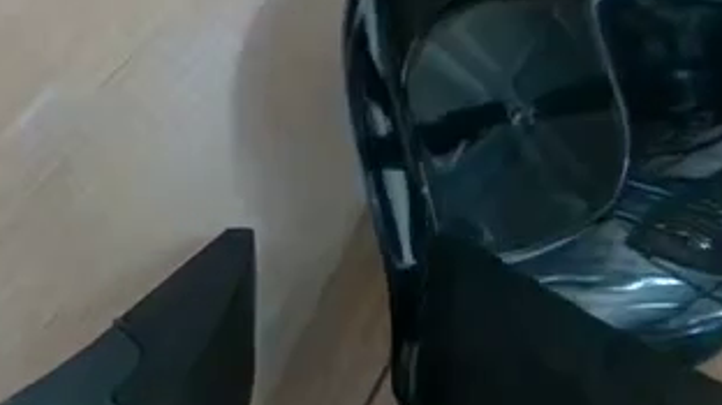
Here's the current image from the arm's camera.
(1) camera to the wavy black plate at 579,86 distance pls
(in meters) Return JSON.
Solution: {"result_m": 0.129}
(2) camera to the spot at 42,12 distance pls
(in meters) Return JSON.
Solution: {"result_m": 0.100}
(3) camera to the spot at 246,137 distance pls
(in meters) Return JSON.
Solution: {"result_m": 0.113}
